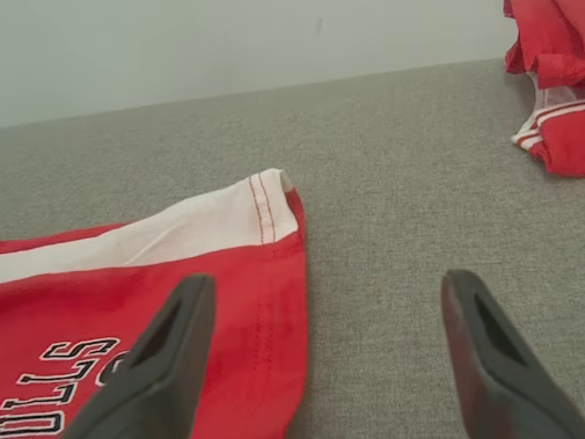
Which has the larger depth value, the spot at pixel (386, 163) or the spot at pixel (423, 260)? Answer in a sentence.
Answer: I think the spot at pixel (386, 163).
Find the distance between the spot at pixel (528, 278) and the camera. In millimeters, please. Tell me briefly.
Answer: Around 203 millimeters.
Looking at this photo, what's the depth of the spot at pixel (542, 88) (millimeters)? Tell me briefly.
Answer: Estimated at 258 millimeters.
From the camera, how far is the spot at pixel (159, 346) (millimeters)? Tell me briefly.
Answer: Looks like 92 millimeters.
